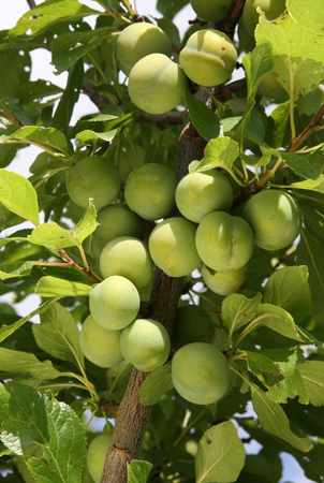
How much jaw opening does the yellow-green plum seen at <201, 372> require, in millimetres? Tell me briefly. -> 34 millimetres or so.
Estimate how far from the lens the green leaf seen at <276, 420> is. (Unit: millimetres) Tell me briefly. -> Around 505 millimetres.
The yellow-green plum seen at <201, 372> — depth, in millimetres? Tell me briefly. -> I'd estimate 464 millimetres.
